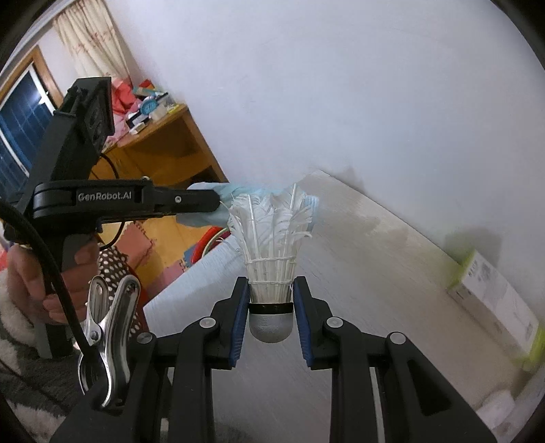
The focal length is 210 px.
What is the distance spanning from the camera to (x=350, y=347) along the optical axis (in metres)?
0.06

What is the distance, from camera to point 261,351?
0.709 ft

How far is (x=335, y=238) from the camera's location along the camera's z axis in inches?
11.05

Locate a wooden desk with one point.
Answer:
[159, 149]

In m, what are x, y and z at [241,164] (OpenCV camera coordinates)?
(-0.117, -0.214, 0.766)

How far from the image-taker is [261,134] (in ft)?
1.48

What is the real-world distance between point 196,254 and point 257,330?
66.7 centimetres

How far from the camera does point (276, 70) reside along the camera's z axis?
251 mm

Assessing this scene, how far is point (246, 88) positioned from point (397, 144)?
30.2 cm

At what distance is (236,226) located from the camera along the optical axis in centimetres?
11.9

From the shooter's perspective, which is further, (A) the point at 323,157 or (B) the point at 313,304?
(A) the point at 323,157

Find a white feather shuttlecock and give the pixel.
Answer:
[272,232]

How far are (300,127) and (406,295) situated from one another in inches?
11.39

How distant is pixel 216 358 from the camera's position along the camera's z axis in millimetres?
64

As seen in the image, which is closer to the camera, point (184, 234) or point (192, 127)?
point (192, 127)

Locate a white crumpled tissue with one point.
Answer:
(498, 399)

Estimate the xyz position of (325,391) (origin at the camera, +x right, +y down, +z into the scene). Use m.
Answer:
(0.057, 0.183, 0.167)

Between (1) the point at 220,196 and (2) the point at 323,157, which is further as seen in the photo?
(2) the point at 323,157

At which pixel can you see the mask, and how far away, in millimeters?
[207,218], 172 millimeters

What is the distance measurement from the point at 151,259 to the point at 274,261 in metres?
1.67

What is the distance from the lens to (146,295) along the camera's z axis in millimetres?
1193
